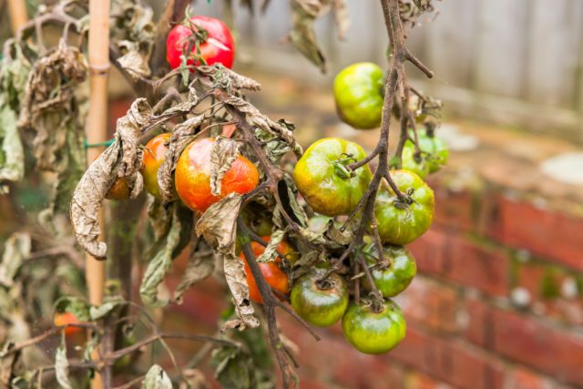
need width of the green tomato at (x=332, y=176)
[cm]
5.6 cm.

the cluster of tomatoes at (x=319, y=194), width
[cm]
17.4 cm.

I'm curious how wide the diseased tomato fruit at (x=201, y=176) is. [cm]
5.9 cm.

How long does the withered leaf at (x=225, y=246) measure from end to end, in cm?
8.9 cm.

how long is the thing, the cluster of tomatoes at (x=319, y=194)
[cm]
28.8 cm.

